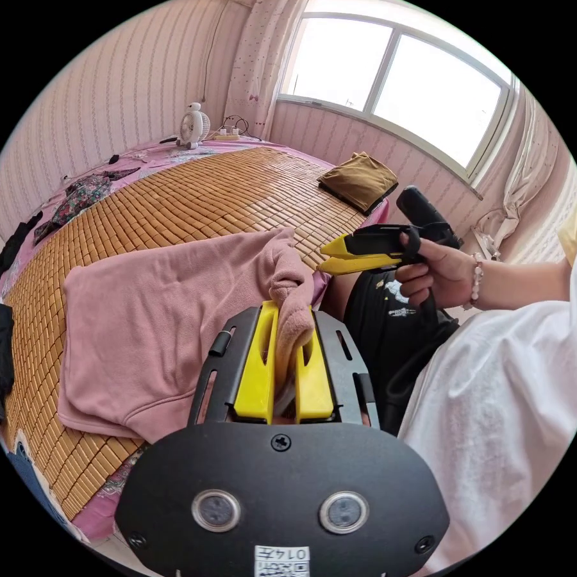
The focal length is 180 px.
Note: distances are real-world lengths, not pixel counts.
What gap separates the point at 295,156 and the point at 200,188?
0.772 metres

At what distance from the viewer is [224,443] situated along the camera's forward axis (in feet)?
0.132

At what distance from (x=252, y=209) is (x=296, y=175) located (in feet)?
1.407

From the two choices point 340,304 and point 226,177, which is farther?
point 226,177

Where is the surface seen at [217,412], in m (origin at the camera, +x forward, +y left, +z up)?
(0.054, 0.027, -0.046)

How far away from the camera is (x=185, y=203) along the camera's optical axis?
1.690ft

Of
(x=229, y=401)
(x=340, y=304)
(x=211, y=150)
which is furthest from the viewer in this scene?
(x=211, y=150)

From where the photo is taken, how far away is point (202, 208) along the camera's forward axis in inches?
19.93

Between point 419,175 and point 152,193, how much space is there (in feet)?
6.036

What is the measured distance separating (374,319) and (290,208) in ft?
1.518

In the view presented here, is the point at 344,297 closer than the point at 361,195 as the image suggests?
Yes

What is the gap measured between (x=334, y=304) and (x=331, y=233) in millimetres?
230

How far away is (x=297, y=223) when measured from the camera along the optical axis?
0.540 meters

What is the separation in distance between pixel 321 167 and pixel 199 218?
87.7 centimetres

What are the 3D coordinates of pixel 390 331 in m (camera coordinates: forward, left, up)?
(0.270, -0.173, -0.071)

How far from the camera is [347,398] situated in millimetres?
62

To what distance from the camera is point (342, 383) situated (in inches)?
2.68

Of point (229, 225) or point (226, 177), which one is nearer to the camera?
point (229, 225)

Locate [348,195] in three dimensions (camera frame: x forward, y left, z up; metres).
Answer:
(0.688, -0.252, 0.398)

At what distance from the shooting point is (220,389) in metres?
0.063

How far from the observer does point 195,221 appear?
464 millimetres

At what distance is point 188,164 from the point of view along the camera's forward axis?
735mm

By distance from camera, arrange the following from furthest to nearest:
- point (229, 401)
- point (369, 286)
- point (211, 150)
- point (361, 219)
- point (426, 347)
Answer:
point (211, 150), point (361, 219), point (369, 286), point (426, 347), point (229, 401)
